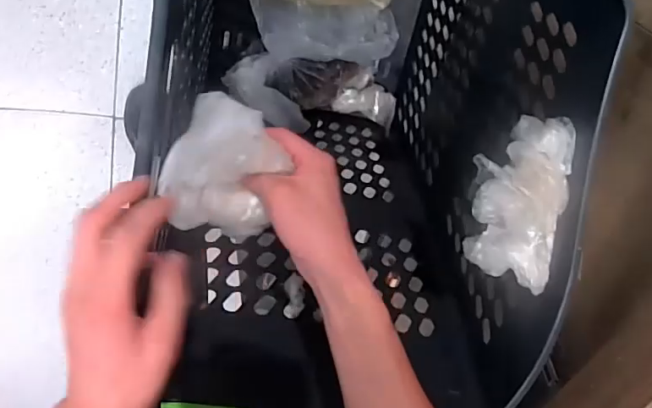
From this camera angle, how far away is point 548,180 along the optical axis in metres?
0.446

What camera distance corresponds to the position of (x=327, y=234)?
38.0 cm

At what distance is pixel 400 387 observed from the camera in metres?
0.361

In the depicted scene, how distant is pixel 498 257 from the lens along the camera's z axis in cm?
46.1

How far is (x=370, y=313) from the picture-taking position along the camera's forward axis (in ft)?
1.214

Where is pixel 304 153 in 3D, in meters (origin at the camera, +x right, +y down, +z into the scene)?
(-0.015, -0.039, 0.404)

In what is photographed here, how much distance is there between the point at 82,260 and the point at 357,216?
1.544ft

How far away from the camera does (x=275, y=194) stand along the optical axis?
0.389 meters

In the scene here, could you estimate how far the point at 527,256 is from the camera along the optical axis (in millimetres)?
456

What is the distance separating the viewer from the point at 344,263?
1.242 ft

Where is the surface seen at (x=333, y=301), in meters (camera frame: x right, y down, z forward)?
(0.006, 0.070, 0.378)

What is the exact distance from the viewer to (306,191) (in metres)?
0.387

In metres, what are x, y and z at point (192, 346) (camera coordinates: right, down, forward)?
(-0.127, 0.137, 0.477)
